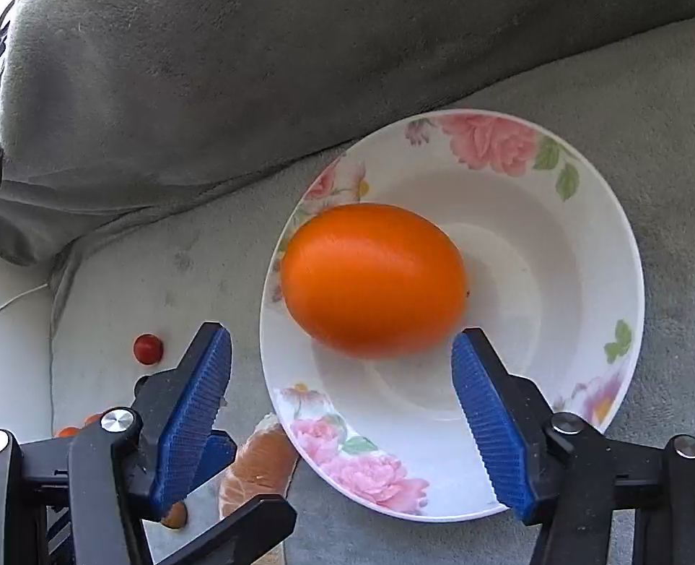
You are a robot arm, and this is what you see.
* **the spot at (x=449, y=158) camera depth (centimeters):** 19.7
